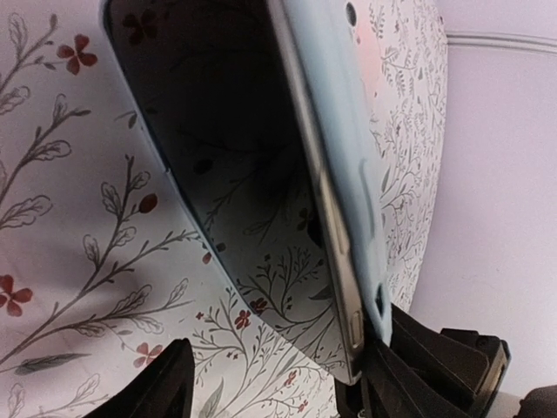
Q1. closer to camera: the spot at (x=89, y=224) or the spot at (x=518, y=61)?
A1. the spot at (x=89, y=224)

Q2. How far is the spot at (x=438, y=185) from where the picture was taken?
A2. 0.621 meters

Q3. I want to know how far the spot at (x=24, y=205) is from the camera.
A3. 0.064 meters

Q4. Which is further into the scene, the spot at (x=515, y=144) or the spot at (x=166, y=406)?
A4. the spot at (x=515, y=144)

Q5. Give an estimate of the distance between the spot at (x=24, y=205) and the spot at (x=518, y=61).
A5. 0.832 meters

